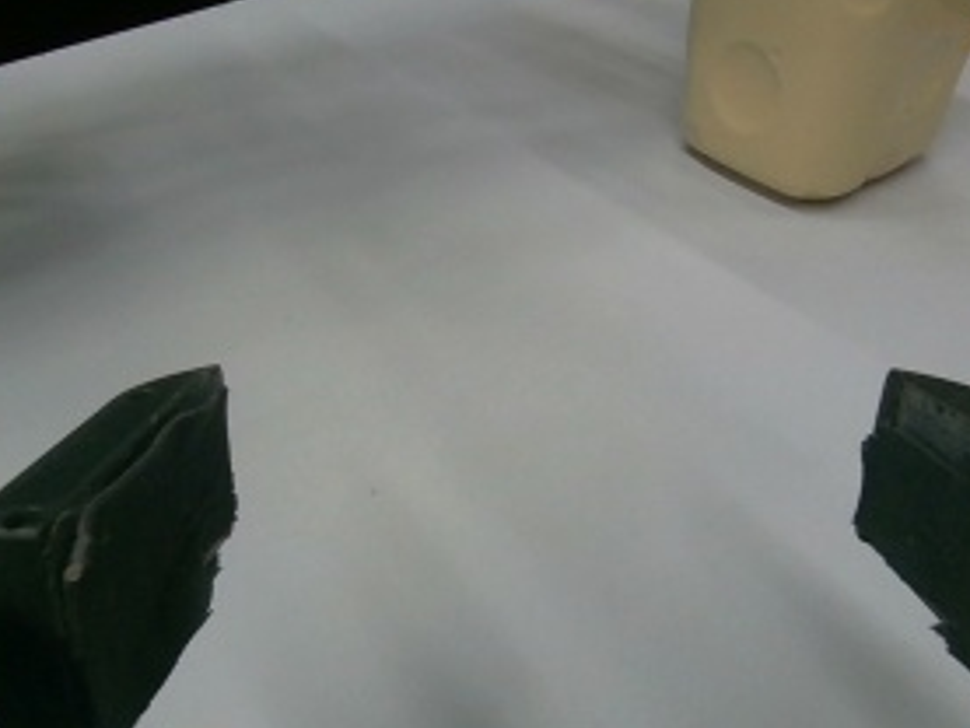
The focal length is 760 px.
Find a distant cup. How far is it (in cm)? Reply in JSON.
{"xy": [821, 68], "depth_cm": 25.1}
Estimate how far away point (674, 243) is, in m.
0.285
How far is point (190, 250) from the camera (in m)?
0.313
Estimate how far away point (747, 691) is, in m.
0.165
